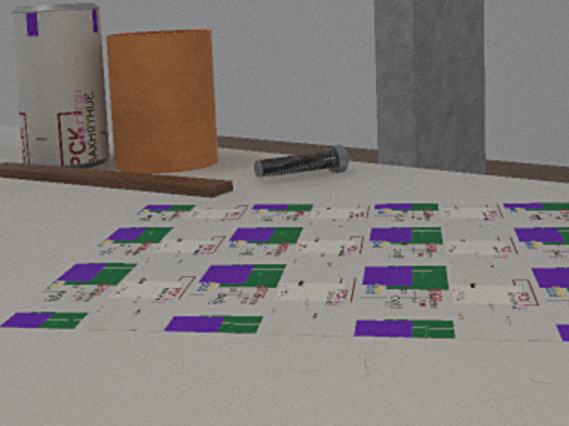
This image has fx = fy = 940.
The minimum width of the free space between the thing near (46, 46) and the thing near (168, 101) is 9 mm.
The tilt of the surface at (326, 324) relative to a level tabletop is 0 degrees.
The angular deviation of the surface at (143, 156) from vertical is 0 degrees.
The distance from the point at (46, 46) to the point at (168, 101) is 100 mm.
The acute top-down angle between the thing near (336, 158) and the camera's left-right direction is 27 degrees.
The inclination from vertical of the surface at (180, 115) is 0 degrees.
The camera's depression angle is 13 degrees.
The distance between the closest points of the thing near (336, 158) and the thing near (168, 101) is 67 mm.
